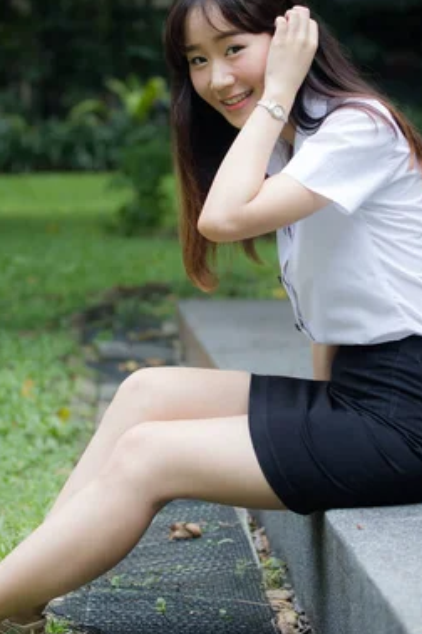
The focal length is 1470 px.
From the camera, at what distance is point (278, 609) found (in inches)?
132

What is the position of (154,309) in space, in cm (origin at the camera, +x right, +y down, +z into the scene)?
(-31, -4, 811)

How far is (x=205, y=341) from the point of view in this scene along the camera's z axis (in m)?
5.60

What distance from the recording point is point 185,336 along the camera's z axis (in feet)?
22.1

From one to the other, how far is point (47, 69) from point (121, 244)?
1368 cm

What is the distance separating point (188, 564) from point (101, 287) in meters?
5.42

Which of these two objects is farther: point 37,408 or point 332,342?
point 37,408

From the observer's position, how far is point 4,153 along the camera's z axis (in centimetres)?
2251

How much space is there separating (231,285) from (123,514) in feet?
20.2

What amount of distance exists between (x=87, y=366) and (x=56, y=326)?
101cm

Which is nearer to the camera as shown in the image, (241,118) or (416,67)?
(241,118)

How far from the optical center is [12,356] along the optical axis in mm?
6544

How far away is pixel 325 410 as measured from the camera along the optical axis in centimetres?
287

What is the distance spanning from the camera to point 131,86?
2426 cm

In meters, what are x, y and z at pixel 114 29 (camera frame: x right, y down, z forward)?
(-1.64, -4.90, 24.95)

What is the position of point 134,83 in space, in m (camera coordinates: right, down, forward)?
(-1.24, -3.79, 23.75)

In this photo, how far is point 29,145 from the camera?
22.6 m

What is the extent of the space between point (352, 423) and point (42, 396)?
304 centimetres

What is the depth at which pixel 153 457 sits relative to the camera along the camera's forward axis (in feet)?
9.24

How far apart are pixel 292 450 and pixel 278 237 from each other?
0.51m

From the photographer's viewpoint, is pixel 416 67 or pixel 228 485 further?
pixel 416 67

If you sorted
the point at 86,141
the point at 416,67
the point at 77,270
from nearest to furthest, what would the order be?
the point at 77,270
the point at 86,141
the point at 416,67

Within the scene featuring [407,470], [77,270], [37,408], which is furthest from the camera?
[77,270]
